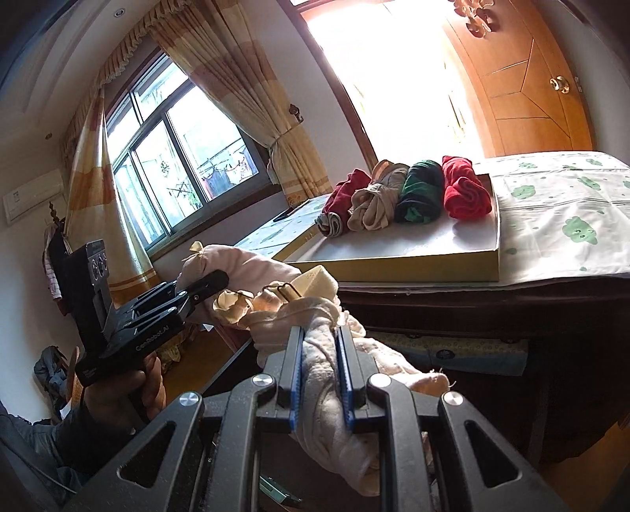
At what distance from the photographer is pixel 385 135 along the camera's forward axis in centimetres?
240.7

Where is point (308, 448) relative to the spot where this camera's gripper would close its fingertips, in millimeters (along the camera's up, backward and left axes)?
(-39, 46, 5)

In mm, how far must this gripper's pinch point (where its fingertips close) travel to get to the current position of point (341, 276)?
137

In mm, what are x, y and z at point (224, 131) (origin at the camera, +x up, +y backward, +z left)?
(942, -1347, 630)

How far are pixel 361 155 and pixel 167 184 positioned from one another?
1.544m

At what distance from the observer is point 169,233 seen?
1.810 metres

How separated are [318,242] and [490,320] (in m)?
0.315

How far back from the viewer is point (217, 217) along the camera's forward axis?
1.528m

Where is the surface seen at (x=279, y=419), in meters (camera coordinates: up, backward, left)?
(-0.046, -0.065, 0.012)

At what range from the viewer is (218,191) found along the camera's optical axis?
1593 mm

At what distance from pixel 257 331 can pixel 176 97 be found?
195.0cm

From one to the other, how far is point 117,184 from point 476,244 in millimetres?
2714

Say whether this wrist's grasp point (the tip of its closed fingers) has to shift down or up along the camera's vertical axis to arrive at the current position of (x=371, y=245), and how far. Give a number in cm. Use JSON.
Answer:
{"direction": "up", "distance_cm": 7.1}

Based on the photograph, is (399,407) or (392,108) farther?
(392,108)

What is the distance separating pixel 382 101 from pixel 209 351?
3.069 metres

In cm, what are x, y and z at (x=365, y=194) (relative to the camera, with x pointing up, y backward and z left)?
(11.7, -35.2, -7.3)

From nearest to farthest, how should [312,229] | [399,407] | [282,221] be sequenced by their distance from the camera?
[399,407]
[312,229]
[282,221]

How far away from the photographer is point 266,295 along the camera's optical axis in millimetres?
142

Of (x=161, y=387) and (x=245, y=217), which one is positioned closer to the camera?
(x=161, y=387)

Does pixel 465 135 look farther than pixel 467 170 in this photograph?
Yes

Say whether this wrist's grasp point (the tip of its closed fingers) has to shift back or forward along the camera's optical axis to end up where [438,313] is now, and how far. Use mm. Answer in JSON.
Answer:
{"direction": "forward", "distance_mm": 59}

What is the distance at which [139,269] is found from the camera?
5.245 feet

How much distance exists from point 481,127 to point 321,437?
5.483 feet

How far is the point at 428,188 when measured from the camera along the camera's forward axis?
30.9cm

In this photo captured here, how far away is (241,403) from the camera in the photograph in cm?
6.5

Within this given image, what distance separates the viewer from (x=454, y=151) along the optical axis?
2.260 metres

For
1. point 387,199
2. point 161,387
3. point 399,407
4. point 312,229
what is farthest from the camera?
point 312,229
